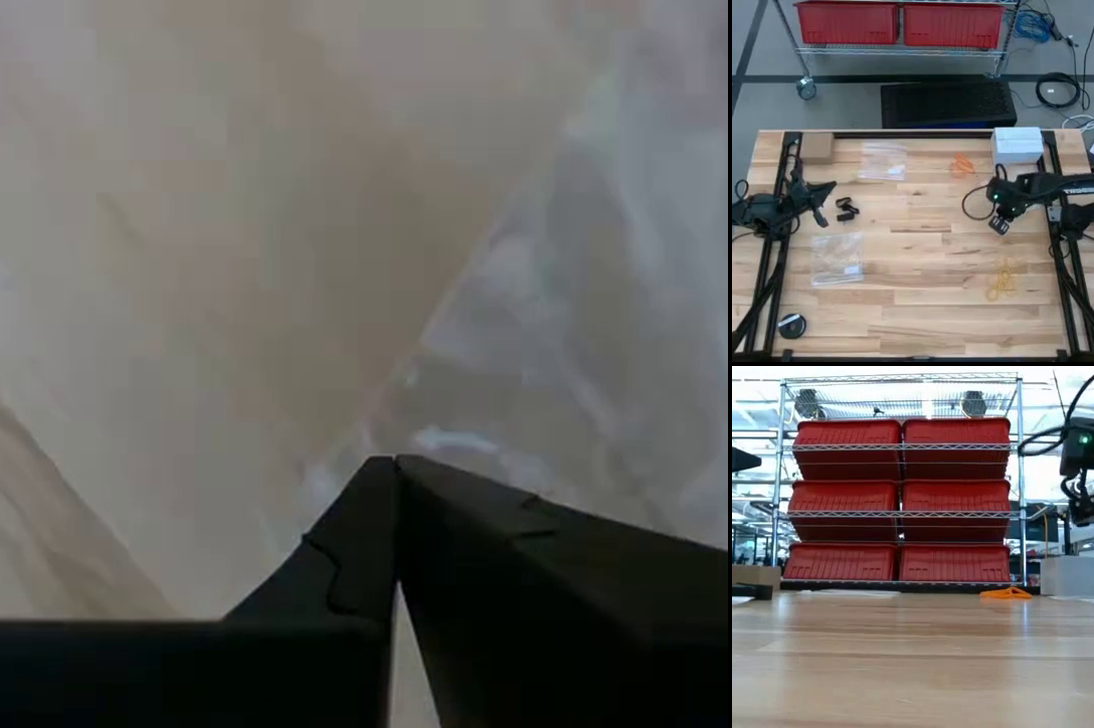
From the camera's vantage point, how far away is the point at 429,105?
0.376 ft

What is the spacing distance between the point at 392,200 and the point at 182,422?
56 millimetres

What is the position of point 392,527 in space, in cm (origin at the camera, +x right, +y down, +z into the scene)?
(0.3, 1.9, 7.8)

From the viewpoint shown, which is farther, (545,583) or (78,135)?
(78,135)

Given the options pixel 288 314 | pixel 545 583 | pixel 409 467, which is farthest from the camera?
pixel 288 314

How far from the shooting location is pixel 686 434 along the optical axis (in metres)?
0.125

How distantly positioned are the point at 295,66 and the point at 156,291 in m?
0.046

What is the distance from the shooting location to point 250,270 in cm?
11.9

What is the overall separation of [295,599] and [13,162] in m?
0.098

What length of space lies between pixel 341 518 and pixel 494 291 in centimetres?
5.7

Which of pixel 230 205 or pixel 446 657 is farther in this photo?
pixel 230 205

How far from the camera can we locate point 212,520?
0.127m

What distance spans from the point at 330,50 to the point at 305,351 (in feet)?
0.171

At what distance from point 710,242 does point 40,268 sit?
0.120 m

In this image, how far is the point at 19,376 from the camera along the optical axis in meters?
0.122

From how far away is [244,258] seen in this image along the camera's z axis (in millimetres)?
119

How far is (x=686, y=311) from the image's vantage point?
121 mm

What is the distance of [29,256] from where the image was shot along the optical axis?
0.118m

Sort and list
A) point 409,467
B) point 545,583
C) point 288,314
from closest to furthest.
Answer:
point 545,583 < point 409,467 < point 288,314

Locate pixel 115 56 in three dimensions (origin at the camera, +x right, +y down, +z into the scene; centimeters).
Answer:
(-4.3, -5.4, 11.3)

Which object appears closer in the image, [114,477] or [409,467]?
[409,467]

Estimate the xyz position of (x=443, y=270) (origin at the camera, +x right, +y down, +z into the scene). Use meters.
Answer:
(0.014, -0.017, 0.119)

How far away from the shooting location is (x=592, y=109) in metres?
0.115
